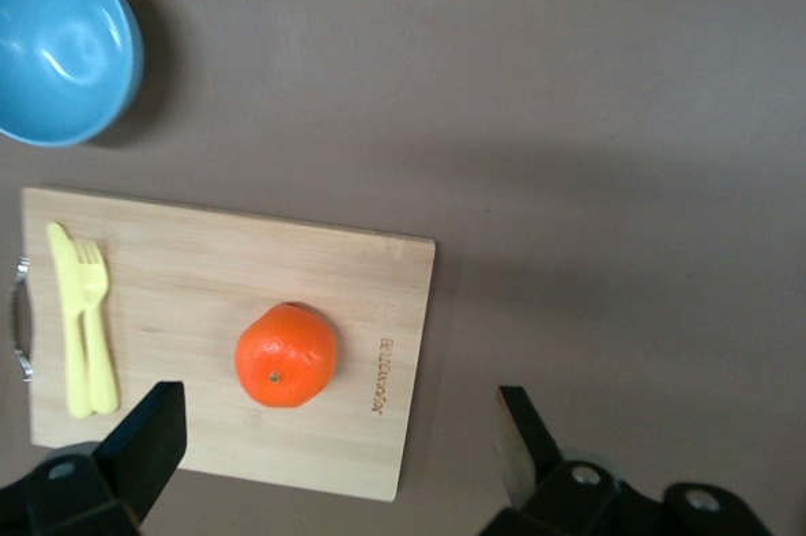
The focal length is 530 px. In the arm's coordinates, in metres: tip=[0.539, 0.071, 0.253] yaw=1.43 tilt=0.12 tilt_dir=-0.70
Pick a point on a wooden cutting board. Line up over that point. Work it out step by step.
Wooden cutting board: at (207, 278)
Going straight down, the gripper lands at: (381, 234)
Gap right in the picture ≈ -0.140 m
Gap up in the picture ≈ -0.035 m
Picture right, in the arm's axes = (cos(yaw), sin(yaw)) = (cos(1.43), sin(1.43)) = (0.140, 0.990)
Picture up, in the arm's axes = (-sin(yaw), cos(yaw)) = (-0.990, 0.140)
Move = gap right × picture right + gap up × picture up = -0.140 × (0.140, 0.990) + (-0.035) × (-0.990, 0.140) = (0.015, -0.143) m
Target = tip + move = (0.539, 0.071) + (0.015, -0.143) = (0.554, -0.072) m
Distance to move = √(0.015² + (-0.143)²) = 0.144 m
Already lined up (within 0.02 m)? 0.144 ≥ 0.02, so no
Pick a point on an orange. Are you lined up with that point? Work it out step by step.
Orange: at (287, 353)
Going straight down, the gripper lands at: (381, 234)
Gap right in the picture ≈ -0.064 m
Gap up in the picture ≈ -0.074 m
Picture right, in the arm's axes = (cos(yaw), sin(yaw)) = (cos(1.43), sin(1.43)) = (0.140, 0.990)
Picture up, in the arm's axes = (-sin(yaw), cos(yaw)) = (-0.990, 0.140)
Move = gap right × picture right + gap up × picture up = -0.064 × (0.140, 0.990) + (-0.074) × (-0.990, 0.140) = (0.064, -0.074) m
Target = tip + move = (0.539, 0.071) + (0.064, -0.074) = (0.603, -0.003) m
Distance to move = √(0.064² + (-0.074)²) = 0.098 m
Lined up (within 0.02 m)? 0.098 ≥ 0.02, so no
